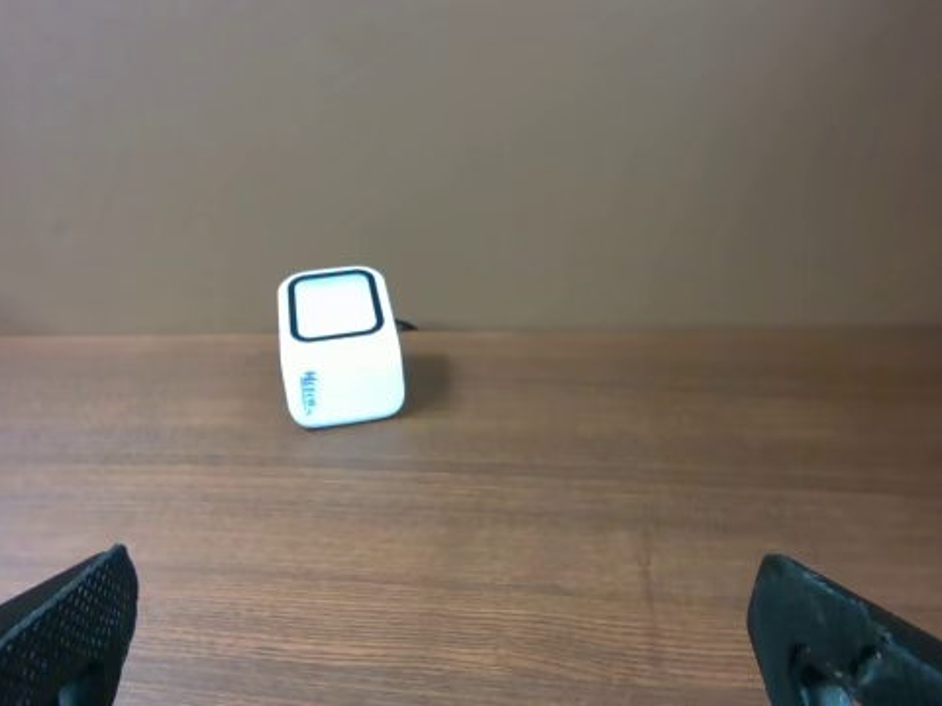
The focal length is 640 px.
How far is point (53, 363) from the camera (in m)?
0.625
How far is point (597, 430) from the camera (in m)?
0.467
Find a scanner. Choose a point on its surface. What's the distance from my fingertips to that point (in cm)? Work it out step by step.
Where the fingertips would meet: at (441, 584), depth ≈ 9.5 cm
Scanner: at (342, 350), depth ≈ 47.2 cm
Ahead = object depth − fingertip depth = 47.2 − 9.5 = 37.7 cm
Right of the fingertips ≈ -7.4 cm
Down from the fingertips ≈ -3.6 cm
Total distance = √(ahead² + right² + down²) = √(37.7² + (-7.4)² + (-3.6)²) = 38.6 cm
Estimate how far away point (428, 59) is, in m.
0.527
